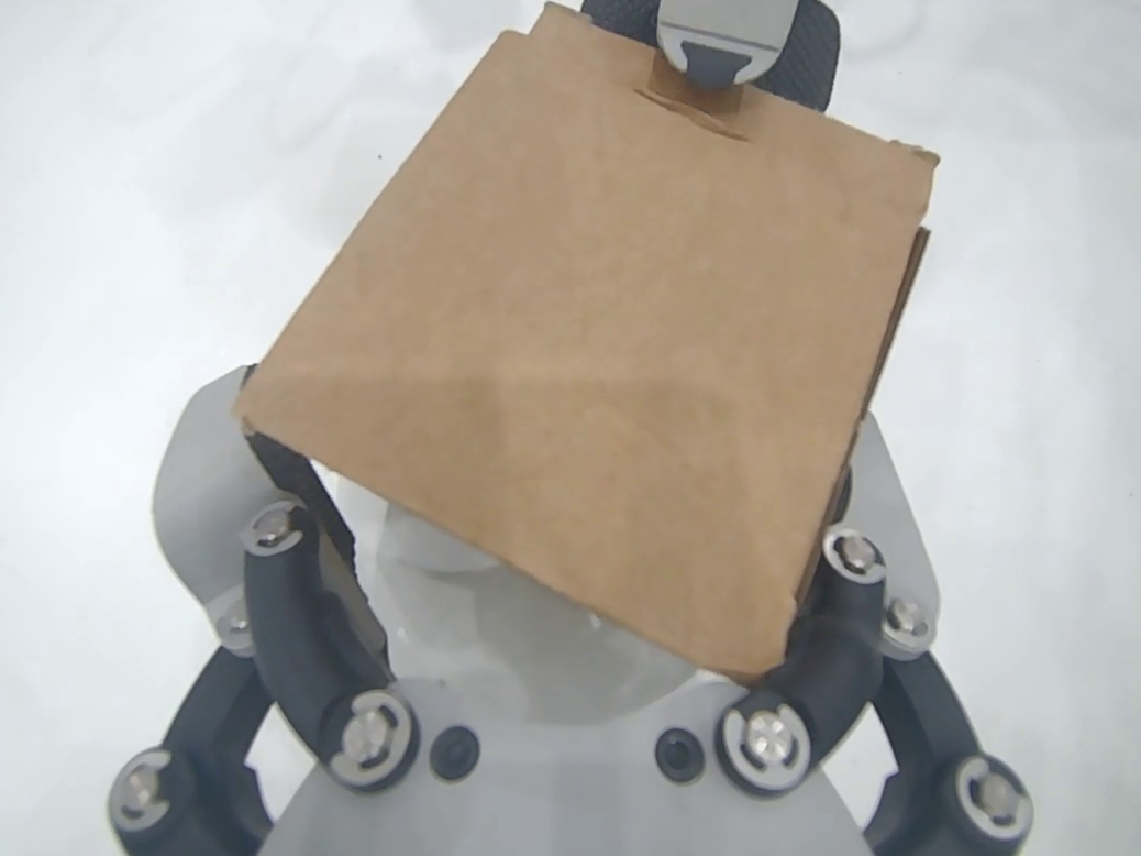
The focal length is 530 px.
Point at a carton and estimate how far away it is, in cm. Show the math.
Pixel: (605, 343)
Endpoints: (355, 228), (858, 426)
Apparent span = √((858 - 355)² + (426 - 228)²) = 541 px
True span ≈ 8.2 cm
Depth = focal length · true span / apparent span = 530 · 8.2 / 541 = 8.0 cm
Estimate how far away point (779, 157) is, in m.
0.091
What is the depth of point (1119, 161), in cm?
19.6
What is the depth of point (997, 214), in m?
0.184
